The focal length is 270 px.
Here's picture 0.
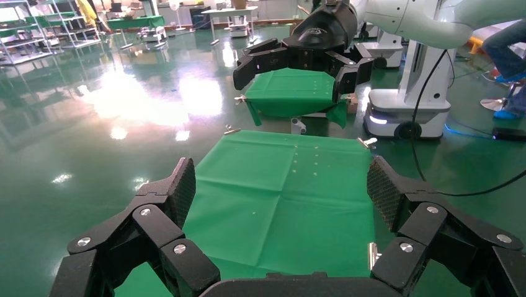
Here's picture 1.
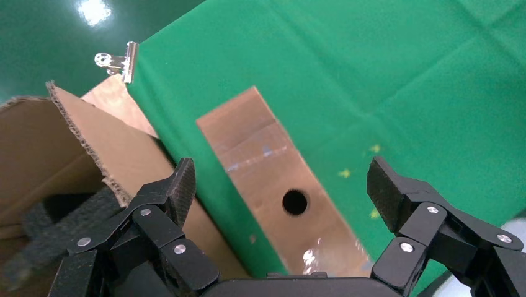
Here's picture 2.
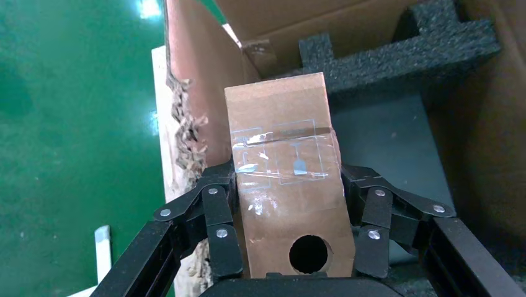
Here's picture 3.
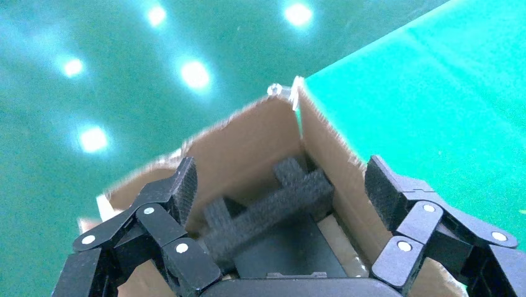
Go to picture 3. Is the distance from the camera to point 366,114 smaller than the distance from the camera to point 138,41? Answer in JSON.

{"result": true}

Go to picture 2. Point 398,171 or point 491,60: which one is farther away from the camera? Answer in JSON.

{"result": "point 398,171"}

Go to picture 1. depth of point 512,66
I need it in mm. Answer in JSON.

{"result_mm": 460}

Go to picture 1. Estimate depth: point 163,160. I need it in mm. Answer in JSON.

{"result_mm": 389}

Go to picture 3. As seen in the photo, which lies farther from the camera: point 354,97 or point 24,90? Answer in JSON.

{"result": "point 24,90"}

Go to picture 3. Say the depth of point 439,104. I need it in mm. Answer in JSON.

{"result_mm": 454}

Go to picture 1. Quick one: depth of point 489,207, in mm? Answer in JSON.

{"result_mm": 437}

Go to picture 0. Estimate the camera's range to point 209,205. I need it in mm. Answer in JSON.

{"result_mm": 678}

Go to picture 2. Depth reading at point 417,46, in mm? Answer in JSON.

{"result_mm": 291}

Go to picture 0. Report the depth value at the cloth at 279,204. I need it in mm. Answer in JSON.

{"result_mm": 678}

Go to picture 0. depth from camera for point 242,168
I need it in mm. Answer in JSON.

{"result_mm": 799}

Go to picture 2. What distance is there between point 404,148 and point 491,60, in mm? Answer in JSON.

{"result_mm": 134}

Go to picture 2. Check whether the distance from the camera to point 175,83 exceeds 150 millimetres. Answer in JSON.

{"result": true}

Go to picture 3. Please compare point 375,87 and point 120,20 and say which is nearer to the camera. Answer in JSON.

{"result": "point 375,87"}

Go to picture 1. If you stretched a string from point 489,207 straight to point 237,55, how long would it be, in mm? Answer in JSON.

{"result_mm": 481}

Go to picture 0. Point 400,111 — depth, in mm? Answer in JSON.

{"result_mm": 1765}

